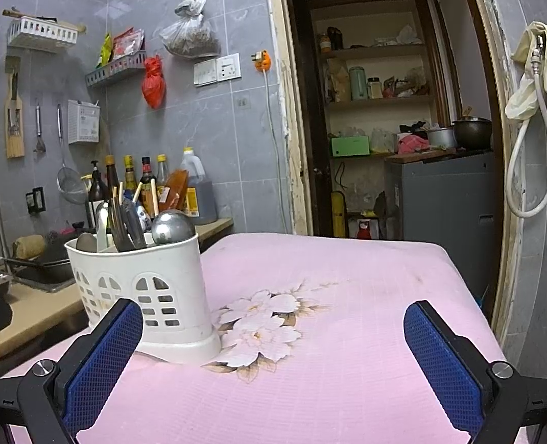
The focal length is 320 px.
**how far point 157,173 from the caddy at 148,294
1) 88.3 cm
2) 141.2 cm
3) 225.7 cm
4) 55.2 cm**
1

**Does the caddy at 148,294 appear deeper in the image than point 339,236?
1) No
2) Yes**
1

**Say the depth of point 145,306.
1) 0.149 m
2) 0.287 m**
2

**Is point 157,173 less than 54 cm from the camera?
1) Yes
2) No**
2

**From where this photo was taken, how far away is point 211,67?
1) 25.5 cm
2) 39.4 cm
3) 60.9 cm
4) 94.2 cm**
4

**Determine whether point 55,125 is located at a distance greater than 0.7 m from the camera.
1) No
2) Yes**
2

